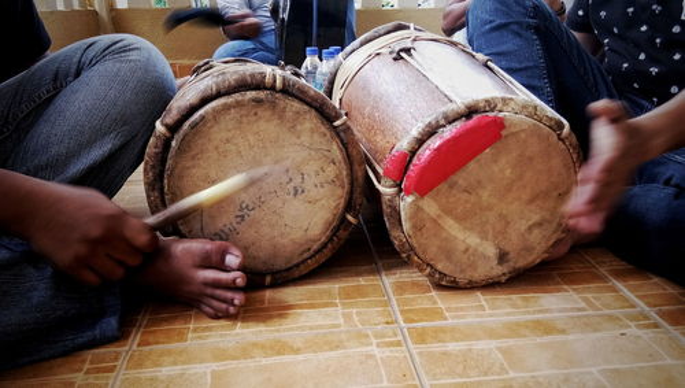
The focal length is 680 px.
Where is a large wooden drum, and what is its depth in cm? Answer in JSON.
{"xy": [455, 155], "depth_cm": 102.5}
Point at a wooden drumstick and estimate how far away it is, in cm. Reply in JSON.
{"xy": [207, 196], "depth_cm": 101.9}
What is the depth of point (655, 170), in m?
1.21
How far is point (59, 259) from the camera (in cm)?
96.3
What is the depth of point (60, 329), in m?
1.00
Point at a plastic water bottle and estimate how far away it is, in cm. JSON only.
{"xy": [324, 70], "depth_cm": 183.4}
